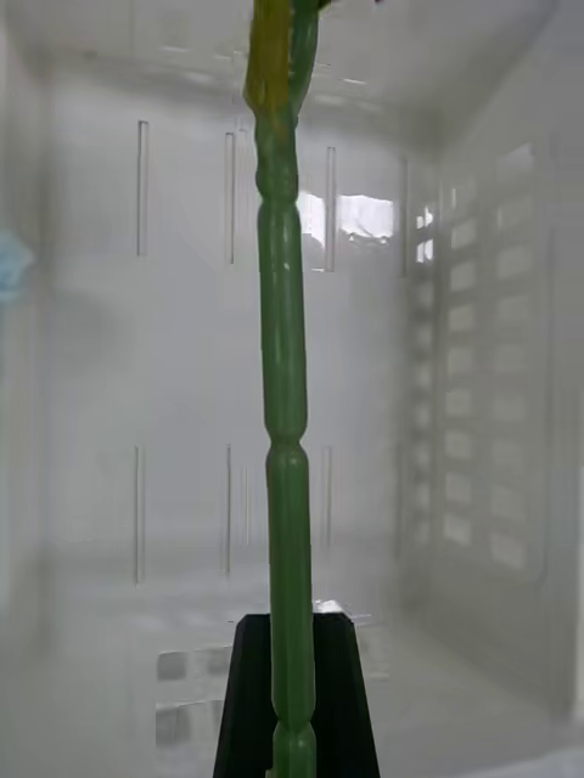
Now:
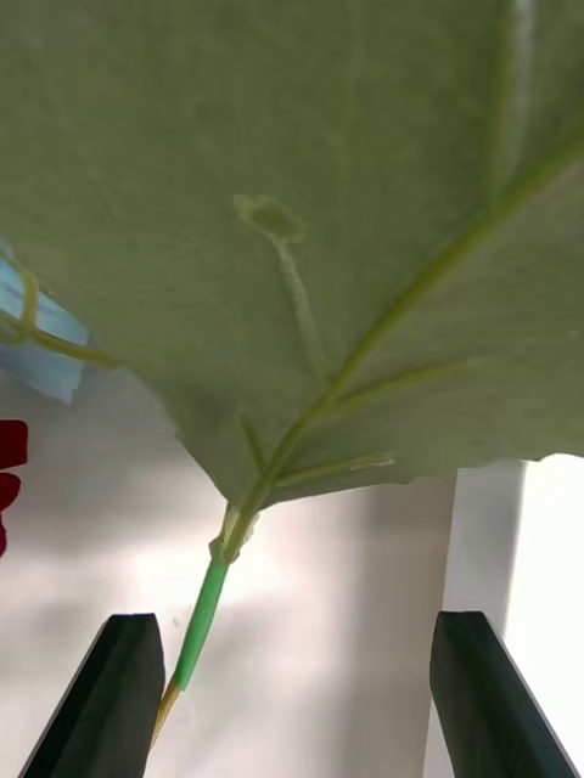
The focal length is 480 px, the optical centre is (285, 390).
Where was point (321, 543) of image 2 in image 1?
out of view
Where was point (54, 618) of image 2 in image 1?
out of view
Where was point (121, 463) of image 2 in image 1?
out of view
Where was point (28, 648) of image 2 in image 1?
out of view
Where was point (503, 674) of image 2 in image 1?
out of view
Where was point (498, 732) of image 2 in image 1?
out of view
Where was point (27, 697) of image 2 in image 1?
out of view
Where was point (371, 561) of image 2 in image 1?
out of view
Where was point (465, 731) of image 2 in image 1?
out of view
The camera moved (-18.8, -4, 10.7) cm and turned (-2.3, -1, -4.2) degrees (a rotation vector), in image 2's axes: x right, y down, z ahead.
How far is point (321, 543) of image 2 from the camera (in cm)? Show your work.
Same point in image 1: out of view, so can't triangulate
Depth ≈ 14.0 cm
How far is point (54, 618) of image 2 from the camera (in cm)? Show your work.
Same point in image 1: out of view, so can't triangulate
Depth ≈ 12.5 cm
